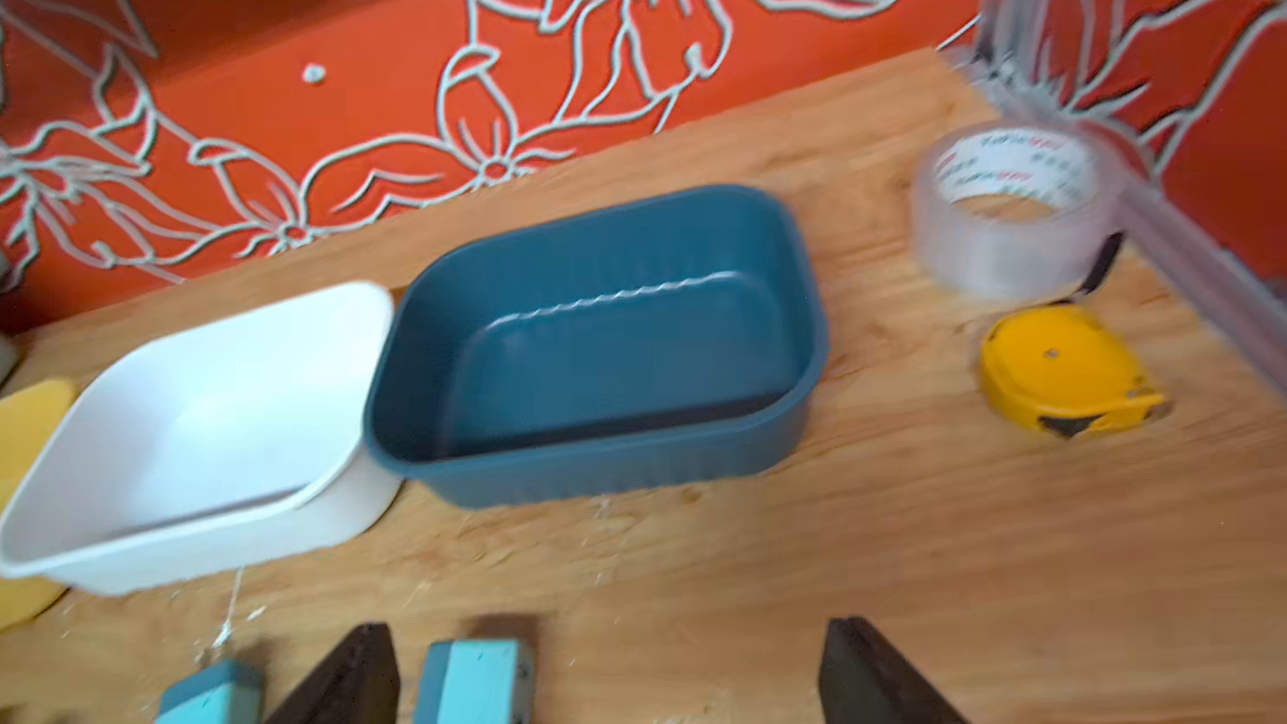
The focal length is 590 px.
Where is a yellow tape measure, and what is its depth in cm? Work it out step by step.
Location: (1057, 368)
Endpoints: (1061, 304), (1079, 436)
Size in pixels = sqrt((1079 - 1061)^2 + (436 - 304)^2) = 133 px
Real size ≈ 6.3 cm
Depth = focal length * real size / size in pixels = 590 * 6.3 / 133 = 27.9 cm
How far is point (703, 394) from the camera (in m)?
0.341
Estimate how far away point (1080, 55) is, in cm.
43.6
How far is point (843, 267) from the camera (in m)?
0.373
